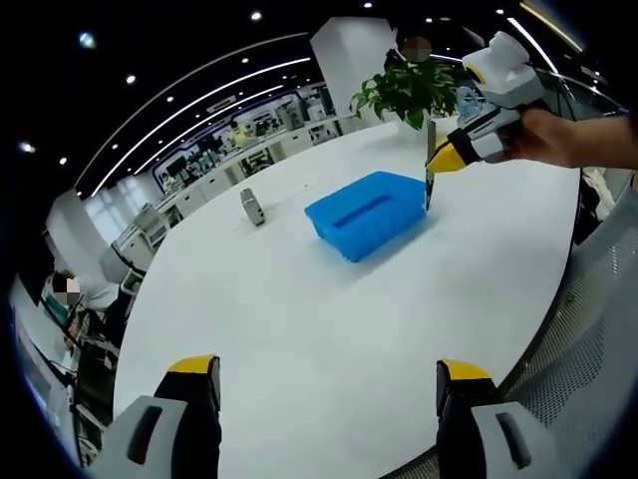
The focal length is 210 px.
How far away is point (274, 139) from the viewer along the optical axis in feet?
7.768

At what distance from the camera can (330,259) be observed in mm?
306

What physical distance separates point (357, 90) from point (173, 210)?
312.9cm

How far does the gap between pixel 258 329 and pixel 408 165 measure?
0.504 meters

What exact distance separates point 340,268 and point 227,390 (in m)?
0.218

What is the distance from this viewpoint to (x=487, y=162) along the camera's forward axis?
0.166 m

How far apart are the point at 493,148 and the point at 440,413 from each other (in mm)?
217

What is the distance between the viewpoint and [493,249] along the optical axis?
219 millimetres

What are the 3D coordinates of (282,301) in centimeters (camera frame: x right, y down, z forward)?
(-6.5, 5.9, 27.2)

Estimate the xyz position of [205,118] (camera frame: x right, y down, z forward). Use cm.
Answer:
(-309.7, -344.1, 364.6)

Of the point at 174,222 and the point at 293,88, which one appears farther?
the point at 293,88

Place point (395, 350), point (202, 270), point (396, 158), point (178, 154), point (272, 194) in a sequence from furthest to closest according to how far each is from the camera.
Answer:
point (178, 154)
point (272, 194)
point (396, 158)
point (202, 270)
point (395, 350)

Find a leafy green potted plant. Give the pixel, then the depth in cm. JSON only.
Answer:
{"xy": [408, 89], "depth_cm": 44.3}

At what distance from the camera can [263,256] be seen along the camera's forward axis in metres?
0.367

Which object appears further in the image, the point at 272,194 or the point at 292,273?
the point at 272,194

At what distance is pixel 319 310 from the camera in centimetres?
24.5

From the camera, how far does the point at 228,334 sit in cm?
25.4

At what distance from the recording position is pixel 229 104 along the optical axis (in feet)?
12.108
